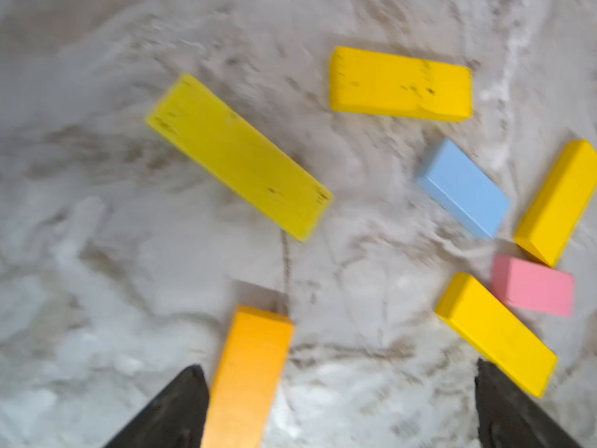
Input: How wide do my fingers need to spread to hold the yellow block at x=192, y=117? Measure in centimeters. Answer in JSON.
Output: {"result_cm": 2.9}
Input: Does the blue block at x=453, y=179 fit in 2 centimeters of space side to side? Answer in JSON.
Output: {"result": false}
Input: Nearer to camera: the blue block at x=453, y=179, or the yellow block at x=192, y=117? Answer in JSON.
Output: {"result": "yellow block"}
